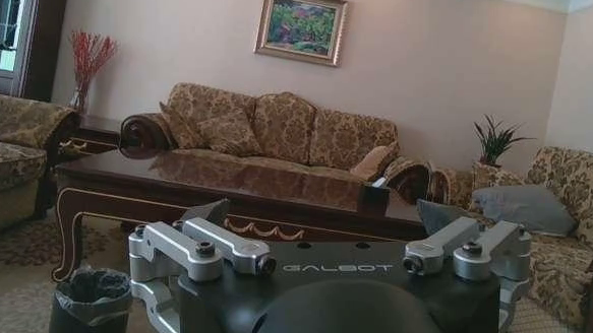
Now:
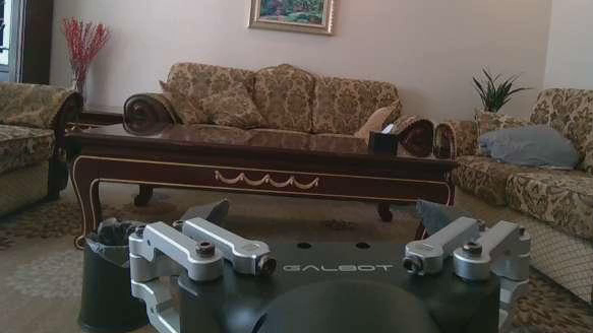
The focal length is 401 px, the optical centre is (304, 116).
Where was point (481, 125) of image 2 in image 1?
[477, 178]
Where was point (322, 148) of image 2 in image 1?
[310, 199]
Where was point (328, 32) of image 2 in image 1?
[333, 64]
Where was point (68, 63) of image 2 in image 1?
[73, 74]
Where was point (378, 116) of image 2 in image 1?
[375, 155]
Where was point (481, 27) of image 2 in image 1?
[487, 72]
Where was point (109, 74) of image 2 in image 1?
[112, 87]
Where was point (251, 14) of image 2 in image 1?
[258, 40]
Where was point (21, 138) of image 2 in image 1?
[11, 161]
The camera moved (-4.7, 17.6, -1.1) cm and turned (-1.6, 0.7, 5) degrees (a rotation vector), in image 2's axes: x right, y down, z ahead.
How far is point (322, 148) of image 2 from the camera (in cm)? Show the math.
Match in image 1: (310, 199)
Lens distortion: small
With the camera's turn undone = (310, 199) rotated by (1.6, -0.7, -5) degrees = (312, 187)
Shift in y = 187 - 148 = 39 px
Pixels from centre = 187 - 116 = 71 px
Depth = (focal length * move down - pixels from centre * move ahead) / shift = (401 * 17.6 - 71 * (-1.1)) / 39 = (7057.6 - (-78.1)) / 39 = 7135.7 / 39 = 183.0 cm
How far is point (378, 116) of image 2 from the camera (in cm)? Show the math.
Match in image 1: (375, 155)
Lens distortion: small
With the camera's turn undone = (375, 155) rotated by (1.6, -0.7, -5) degrees = (372, 138)
Shift in y = 138 - 116 = 22 px
Pixels from centre = 138 - 116 = 22 px
Depth = (focal length * move down - pixels from centre * move ahead) / shift = (401 * 17.6 - 22 * (-1.1)) / 22 = (7057.6 - (-24.2)) / 22 = 7081.8 / 22 = 321.9 cm
